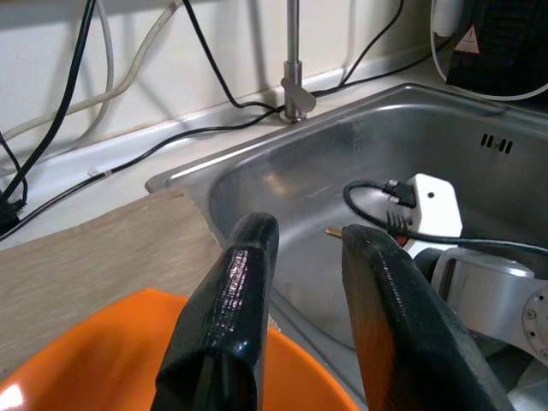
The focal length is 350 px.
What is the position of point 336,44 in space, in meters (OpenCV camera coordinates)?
(0.108, -0.294, 0.628)

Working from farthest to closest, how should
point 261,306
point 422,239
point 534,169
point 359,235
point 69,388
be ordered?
point 534,169
point 422,239
point 69,388
point 359,235
point 261,306

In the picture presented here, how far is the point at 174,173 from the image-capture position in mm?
448

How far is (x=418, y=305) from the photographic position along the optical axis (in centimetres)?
6.3

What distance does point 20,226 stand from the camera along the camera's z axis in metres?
0.379

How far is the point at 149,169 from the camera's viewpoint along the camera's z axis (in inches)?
18.20

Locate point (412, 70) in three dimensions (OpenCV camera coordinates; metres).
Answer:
(0.282, -0.283, 0.720)

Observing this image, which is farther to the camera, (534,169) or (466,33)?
(466,33)

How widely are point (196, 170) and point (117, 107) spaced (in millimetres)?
131

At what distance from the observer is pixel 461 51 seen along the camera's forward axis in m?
0.604

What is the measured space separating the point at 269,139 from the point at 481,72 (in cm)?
39.1

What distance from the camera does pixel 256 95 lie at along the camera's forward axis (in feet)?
1.878

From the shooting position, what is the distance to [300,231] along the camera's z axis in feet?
1.980

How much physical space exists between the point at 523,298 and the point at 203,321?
0.812ft

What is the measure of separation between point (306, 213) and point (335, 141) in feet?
0.438

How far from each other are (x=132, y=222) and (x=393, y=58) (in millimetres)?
624

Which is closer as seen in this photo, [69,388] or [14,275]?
[69,388]

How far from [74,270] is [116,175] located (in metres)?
0.168

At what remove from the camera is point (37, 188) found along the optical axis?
1.360 ft

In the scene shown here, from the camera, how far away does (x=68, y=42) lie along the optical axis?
381 mm

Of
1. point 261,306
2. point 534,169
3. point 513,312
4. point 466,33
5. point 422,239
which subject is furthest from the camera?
point 466,33

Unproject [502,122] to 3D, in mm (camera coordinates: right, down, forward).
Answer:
(349, -129, 534)

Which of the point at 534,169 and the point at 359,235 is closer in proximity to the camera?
the point at 359,235
